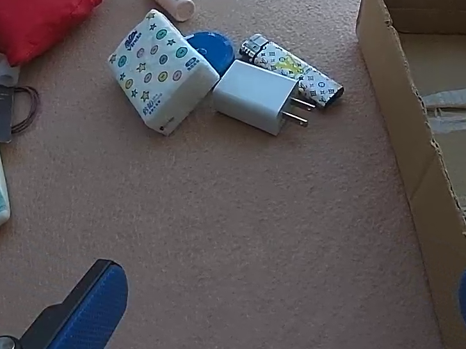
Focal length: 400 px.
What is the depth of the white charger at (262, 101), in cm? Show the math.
Real size ~ 3.7 cm
Edges: (252, 125), (275, 72)
Size in the image = sqrt((275 - 252)**2 + (125 - 72)**2) = 58 px
Depth = focal length * real size / size in the image = 400 * 3.7 / 58 = 25.5 cm
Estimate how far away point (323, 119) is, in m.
0.263
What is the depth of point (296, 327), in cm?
19.4
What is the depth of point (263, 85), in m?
0.247
